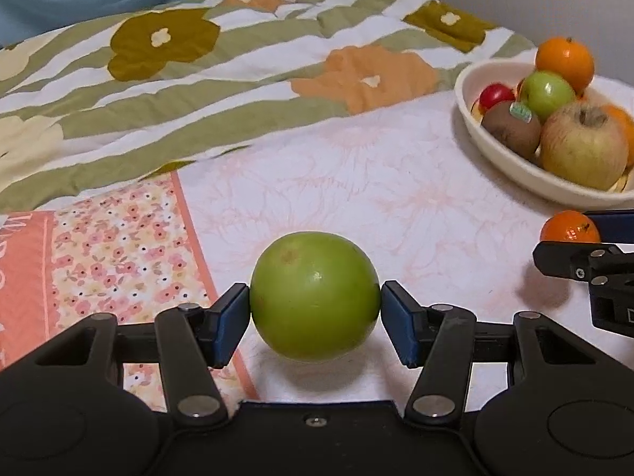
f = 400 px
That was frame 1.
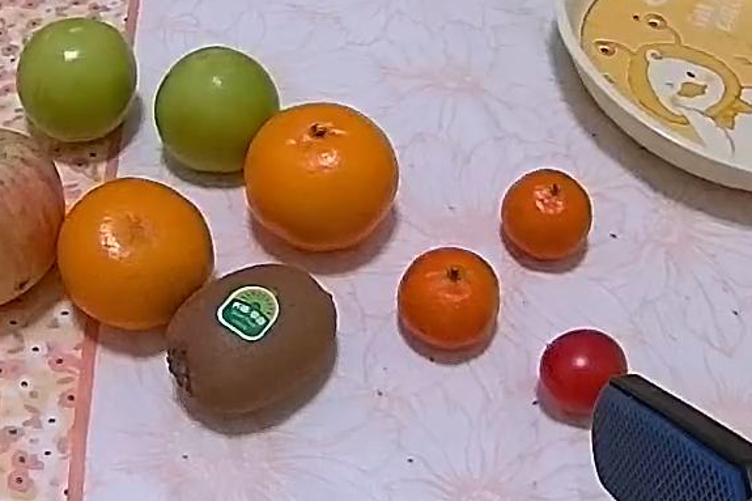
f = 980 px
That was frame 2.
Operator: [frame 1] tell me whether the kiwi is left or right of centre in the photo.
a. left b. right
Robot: b.
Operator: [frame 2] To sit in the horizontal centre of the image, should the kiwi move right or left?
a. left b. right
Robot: b.
